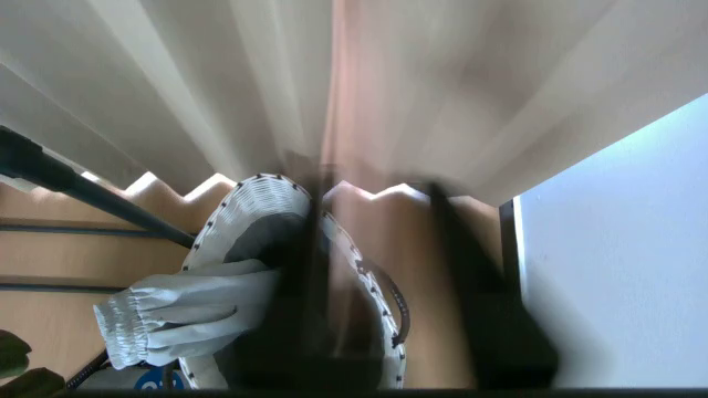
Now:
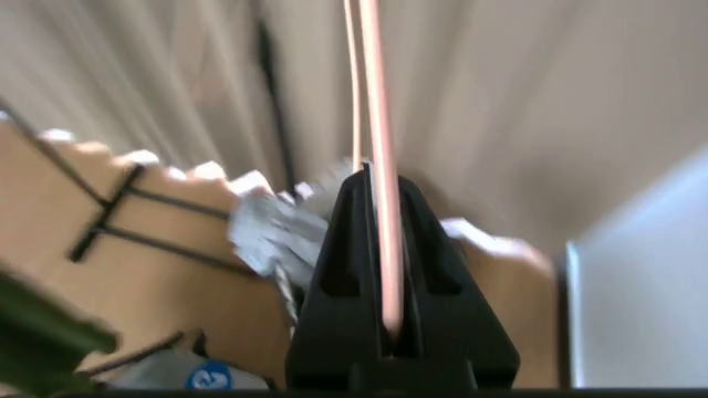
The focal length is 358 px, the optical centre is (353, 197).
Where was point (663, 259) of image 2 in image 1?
[611, 225]
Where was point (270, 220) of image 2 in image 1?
[145, 326]
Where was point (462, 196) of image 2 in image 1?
[396, 169]
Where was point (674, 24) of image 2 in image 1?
out of view
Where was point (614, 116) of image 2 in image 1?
[563, 83]
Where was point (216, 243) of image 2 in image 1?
[125, 268]
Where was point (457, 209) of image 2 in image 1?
[393, 180]
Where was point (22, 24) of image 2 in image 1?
out of view
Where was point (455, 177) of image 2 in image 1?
[383, 155]
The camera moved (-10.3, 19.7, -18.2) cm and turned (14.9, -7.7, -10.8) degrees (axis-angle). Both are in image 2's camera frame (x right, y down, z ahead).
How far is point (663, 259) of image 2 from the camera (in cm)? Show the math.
Same point in image 1: (611, 225)
Lens distortion: small
With the camera's turn undone = (611, 225) rotated by (-14.9, 7.7, 10.8) degrees = (697, 397)
Disparity in y = 397 - 259 = 138 px
Pixels from centre = 397 - 197 = 200 px
Depth = (focal length × move down - pixels from centre × move ahead) / disparity = (358 × 19.7 - 200 × (-18.2)) / 138 = (7052.6 - (-3640)) / 138 = 10692.6 / 138 = 77.5 cm
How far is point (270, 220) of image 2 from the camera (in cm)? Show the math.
Same point in image 1: (145, 326)
Lens distortion: small
With the camera's turn undone = (145, 326) rotated by (-14.9, 7.7, 10.8) degrees = (155, 388)
Disparity in y = 388 - 220 = 168 px
Pixels from centre = 388 - 197 = 191 px
Depth = (focal length × move down - pixels from centre × move ahead) / disparity = (358 × 19.7 - 191 × (-18.2)) / 168 = (7052.6 - (-3476.2)) / 168 = 10528.8 / 168 = 62.7 cm
